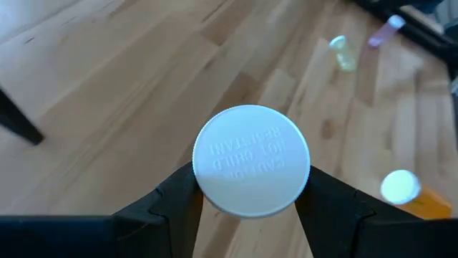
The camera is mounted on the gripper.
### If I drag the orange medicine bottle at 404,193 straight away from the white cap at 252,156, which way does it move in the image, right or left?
Right

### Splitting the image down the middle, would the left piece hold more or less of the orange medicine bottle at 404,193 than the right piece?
Less

